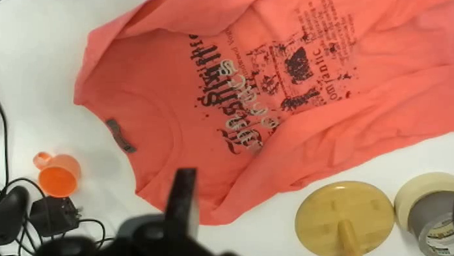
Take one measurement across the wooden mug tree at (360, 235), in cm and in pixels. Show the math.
Actual size ~ 14.3 cm
Edge pixels: (319, 255), (394, 219)
Apparent size = sqrt((394 - 319)**2 + (255 - 219)**2) = 83 px
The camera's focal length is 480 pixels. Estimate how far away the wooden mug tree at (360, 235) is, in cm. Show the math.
Depth = focal length * actual size / apparent size = 480 * 14.3 / 83 = 82.7 cm
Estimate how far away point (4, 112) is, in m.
0.704
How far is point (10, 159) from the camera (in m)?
0.746
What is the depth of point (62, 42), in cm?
65.2
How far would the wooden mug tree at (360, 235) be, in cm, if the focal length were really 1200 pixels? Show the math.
Depth = focal length * actual size / apparent size = 1200 * 14.3 / 83 = 206.7 cm
